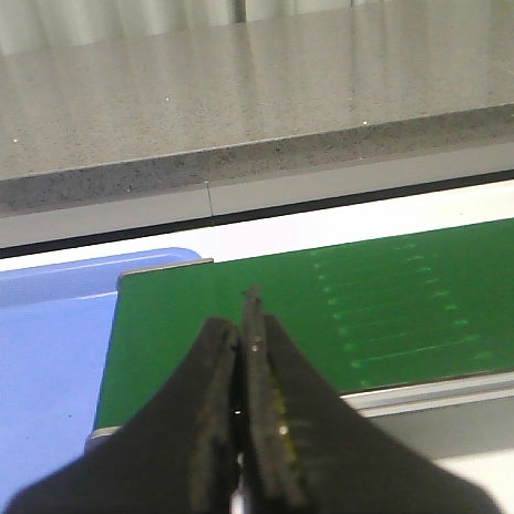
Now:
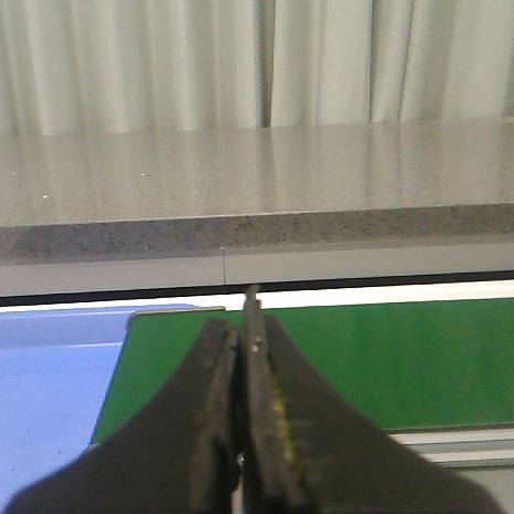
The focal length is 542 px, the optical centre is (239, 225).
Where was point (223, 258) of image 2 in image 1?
[207, 191]
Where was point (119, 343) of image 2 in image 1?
[114, 296]
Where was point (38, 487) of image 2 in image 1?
on the gripper
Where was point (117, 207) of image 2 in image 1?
[92, 147]
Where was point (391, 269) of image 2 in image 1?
[380, 184]
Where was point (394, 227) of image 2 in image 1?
[381, 143]
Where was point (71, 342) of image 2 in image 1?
[66, 296]
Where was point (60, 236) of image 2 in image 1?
[37, 187]
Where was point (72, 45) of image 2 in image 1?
out of view
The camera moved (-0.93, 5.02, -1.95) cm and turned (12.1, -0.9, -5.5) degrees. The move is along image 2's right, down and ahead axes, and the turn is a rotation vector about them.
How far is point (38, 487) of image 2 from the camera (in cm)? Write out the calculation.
In image 1: it moves with the camera, so can't triangulate
Depth by eye ≈ 6.2 cm
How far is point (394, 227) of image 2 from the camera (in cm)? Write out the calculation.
In image 1: (381, 143)
Lens distortion: small
Without the rotation = (381, 143) rotated by (-12.1, 0.9, 5.5) degrees = (391, 272)
Shift in y = 272 − 227 = 45 px
Pixels from centre = 272 − 225 = 47 px
Depth = (focal length × move down − pixels from centre × move ahead) ÷ shift = (542 × 5.02 − 47 × (-1.95)) ÷ 45 = (2720.84 − (-91.65)) ÷ 45 = 2812.49 ÷ 45 = 62.5 cm
